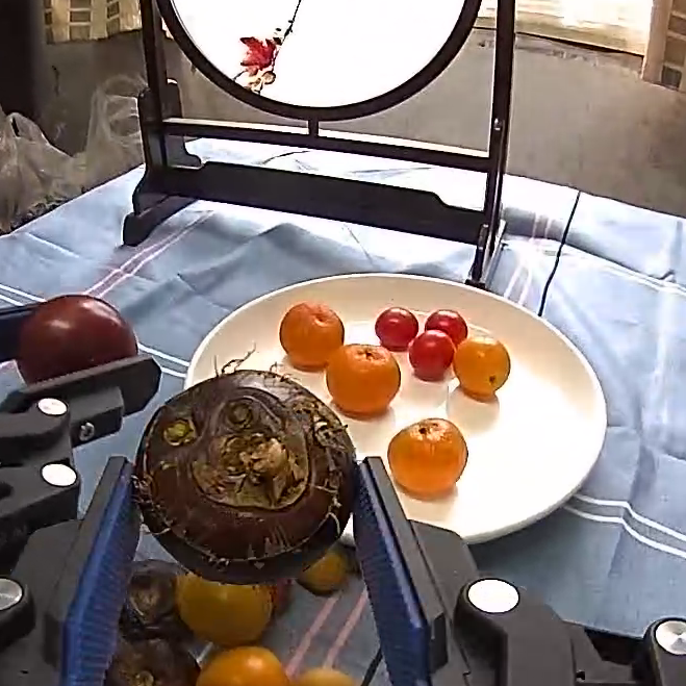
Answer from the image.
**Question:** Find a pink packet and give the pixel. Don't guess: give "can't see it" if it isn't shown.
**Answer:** can't see it

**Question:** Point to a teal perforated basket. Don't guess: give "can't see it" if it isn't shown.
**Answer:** can't see it

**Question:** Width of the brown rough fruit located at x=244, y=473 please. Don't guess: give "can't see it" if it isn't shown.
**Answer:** 39 mm

